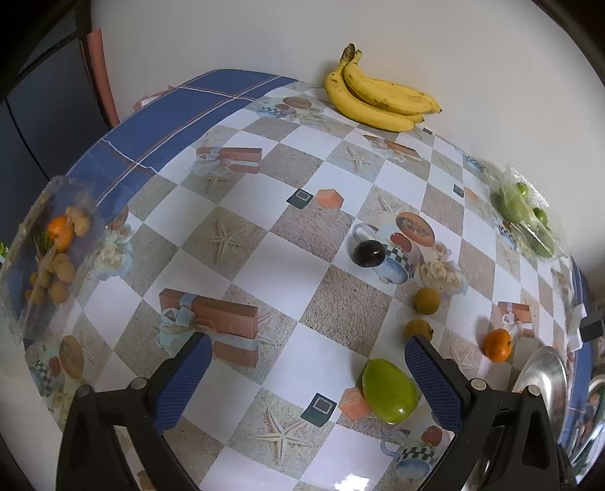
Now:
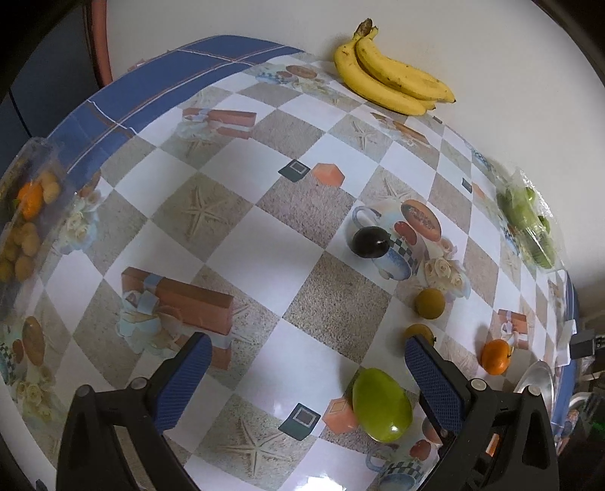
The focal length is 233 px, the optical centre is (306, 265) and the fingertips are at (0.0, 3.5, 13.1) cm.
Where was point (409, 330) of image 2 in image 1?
[410, 326]
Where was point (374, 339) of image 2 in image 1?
[379, 335]
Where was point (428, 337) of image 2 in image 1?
[427, 335]
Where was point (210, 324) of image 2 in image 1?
[239, 331]
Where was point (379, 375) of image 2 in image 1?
[385, 365]
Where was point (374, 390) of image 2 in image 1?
[382, 381]
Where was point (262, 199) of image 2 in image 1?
[275, 225]
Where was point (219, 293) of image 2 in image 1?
[245, 305]
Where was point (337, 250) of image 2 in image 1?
[341, 263]
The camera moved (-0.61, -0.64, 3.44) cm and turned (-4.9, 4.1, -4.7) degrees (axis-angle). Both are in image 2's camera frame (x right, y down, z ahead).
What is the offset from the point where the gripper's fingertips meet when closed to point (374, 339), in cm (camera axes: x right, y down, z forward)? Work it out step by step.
In image 1: (379, 335)
Lens distortion: small
Corrected for the turn = (379, 335) rotated by (4.9, -4.1, 4.7) degrees = (355, 318)
Parallax in y = 318 - 339 = -21 px
Pixels from centre = 318 - 265 = 53 px
Depth = (focal length * move down - pixels from centre * move ahead) / parallax = (233 * (-0.64) - 53 * 3.44) / (-21) = (-149.12 - 182.32) / (-21) = -331.44 / (-21) = 15.8 cm
Right of the camera ≈ 4.9 cm
Down from the camera ≈ 5.3 cm
From the fingertips = (right, down, depth) - fingertips = (4.9, 5.3, 15.8) - (0.0, 3.5, 13.1) = (4.9, 1.8, 2.7) cm
Would the fingertips close on that exact spot? no
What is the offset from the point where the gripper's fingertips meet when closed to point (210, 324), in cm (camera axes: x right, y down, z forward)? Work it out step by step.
In image 1: (239, 331)
Lens distortion: small
Corrected for the turn = (239, 331) rotated by (4.9, -4.1, 4.7) degrees = (218, 305)
Parallax in y = 305 - 324 = -19 px
Pixels from centre = 305 - 265 = 40 px
Depth = (focal length * move down - pixels from centre * move ahead) / parallax = (233 * (-0.64) - 40 * 3.44) / (-19) = (-149.12 - 137.6) / (-19) = -286.72 / (-19) = 15.1 cm
Right of the camera ≈ -6.8 cm
Down from the camera ≈ 4.1 cm
From the fingertips = (right, down, depth) - fingertips = (-6.8, 4.1, 15.1) - (0.0, 3.5, 13.1) = (-6.8, 0.6, 2.0) cm
Would the fingertips close on that exact spot? no
